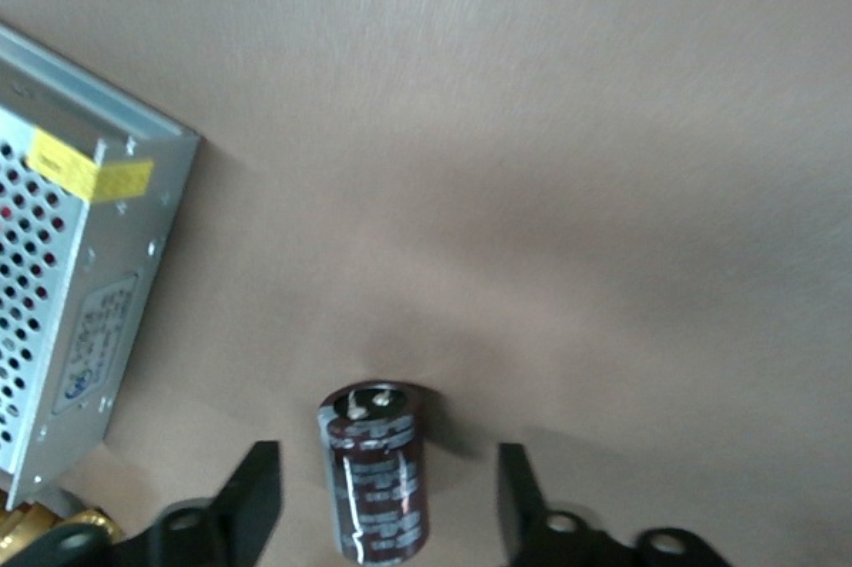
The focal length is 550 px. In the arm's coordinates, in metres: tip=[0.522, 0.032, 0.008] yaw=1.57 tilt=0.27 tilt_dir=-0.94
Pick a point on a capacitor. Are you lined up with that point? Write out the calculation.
Capacitor: at (376, 472)
Spot straight below the gripper: (387, 486)
Error right in the image ≈ 0.001 m
Error up in the image ≈ 0.014 m
Image right, in the arm's axes = (cos(yaw), sin(yaw)) = (cos(1.57), sin(1.57)) = (0.001, 1.000)
Image up, in the arm's axes = (-sin(yaw), cos(yaw)) = (-1.000, 0.001)
Move = error right * image right + error up * image up = 0.001 * (0.001, 1.000) + 0.014 * (-1.000, 0.001) = (-0.014, 0.001) m
Target = tip + move = (0.522, 0.032) + (-0.014, 0.001) = (0.508, 0.033) m
Distance to move = sqrt((-0.014)^2 + 0.001^2) = 0.014 m
Lined up (within 0.02 m)? 0.014 < 0.02, so yes
